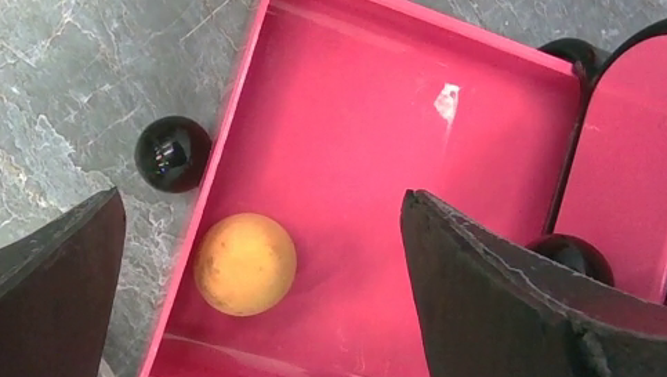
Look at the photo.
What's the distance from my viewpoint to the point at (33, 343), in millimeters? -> approximately 89 mm
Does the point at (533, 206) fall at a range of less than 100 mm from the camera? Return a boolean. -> false
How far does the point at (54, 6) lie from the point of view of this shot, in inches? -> approximately 9.0 in
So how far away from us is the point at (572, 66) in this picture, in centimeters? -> approximately 25.6 cm
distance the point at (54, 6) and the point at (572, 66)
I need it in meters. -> approximately 0.217 m
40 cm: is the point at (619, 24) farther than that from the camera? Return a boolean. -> false
